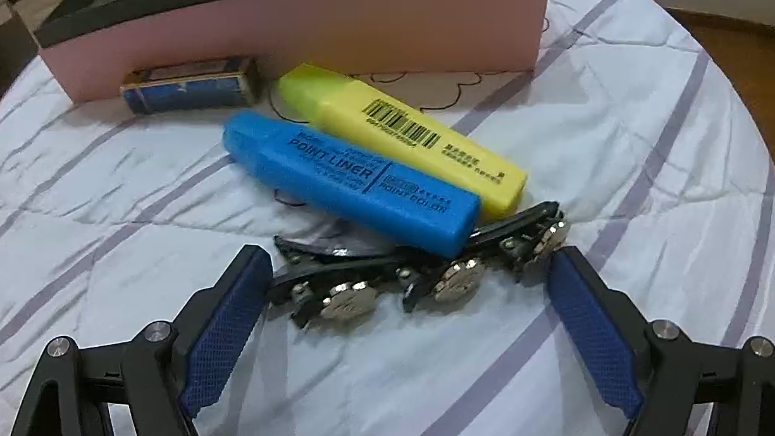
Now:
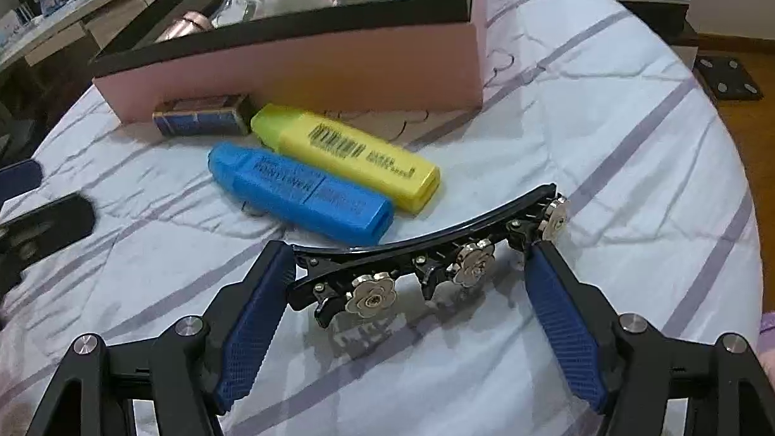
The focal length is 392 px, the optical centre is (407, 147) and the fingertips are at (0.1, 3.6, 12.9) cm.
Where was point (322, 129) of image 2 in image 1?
[381, 106]
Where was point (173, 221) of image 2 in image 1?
[176, 224]
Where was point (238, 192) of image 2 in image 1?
[263, 176]
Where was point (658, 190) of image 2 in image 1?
[712, 152]
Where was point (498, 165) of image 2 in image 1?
[575, 129]
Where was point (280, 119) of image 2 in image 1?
[319, 85]
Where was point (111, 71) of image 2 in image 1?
[64, 37]
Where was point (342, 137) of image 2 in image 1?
[408, 119]
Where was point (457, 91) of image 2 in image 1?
[517, 53]
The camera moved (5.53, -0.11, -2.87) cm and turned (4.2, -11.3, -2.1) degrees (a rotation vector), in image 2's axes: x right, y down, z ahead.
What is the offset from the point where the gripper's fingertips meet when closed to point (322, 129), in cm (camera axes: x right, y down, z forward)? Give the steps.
Match in image 1: (381, 106)
Lens distortion: small
Without the rotation = (381, 106) rotated by (-4.2, 11.3, 2.1) degrees = (460, 135)
Parallax in x = 460 - 322 = 138 px
Pixels from centre = 460 - 407 = 53 px
Depth = (focal length * move right - pixels from centre * move ahead) / parallax = (392 * 5.53 - 53 * (-2.87)) / 138 = (2167.76 - (-152.11)) / 138 = 2319.87 / 138 = 16.8 cm
Right of the camera = (x - centre x) * depth / focal length = (322 - 407) * 16.8 / 392 = -3.6 cm
Down from the camera = (y - centre y) * depth / focal length = (129 - 147) * 16.8 / 392 = -0.8 cm
Offset = (right, down, depth) - fingertips = (-3.6, -0.8, 16.8) - (0.1, 3.6, 12.9) = (-3.7, -4.4, 3.9) cm
Is that point where the fingertips would close? no
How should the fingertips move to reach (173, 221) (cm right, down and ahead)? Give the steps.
Match in image 1: (176, 224)
Lens distortion: too large to triangulate
Estimated depth ~ 16.8 cm
Right of the camera ~ -11.7 cm
Down from the camera ~ 3.7 cm
Offset = (right, down, depth) - fingertips = (-11.7, 3.7, 16.8) - (0.1, 3.6, 12.9) = (-11.8, 0.1, 3.9) cm
Is that point where the fingertips would close? no
